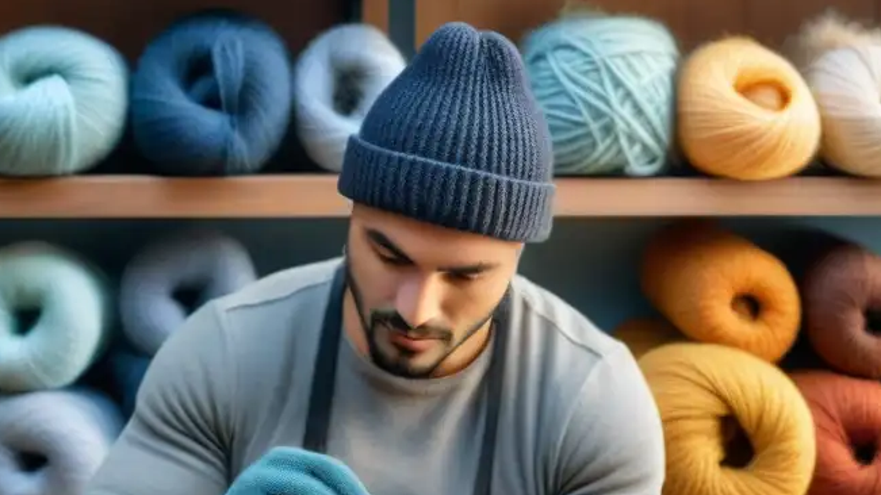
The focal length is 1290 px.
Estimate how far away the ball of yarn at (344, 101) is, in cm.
169.6
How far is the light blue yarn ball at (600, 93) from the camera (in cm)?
170.2
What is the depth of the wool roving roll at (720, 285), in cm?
176.4
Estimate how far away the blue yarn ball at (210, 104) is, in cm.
166.5
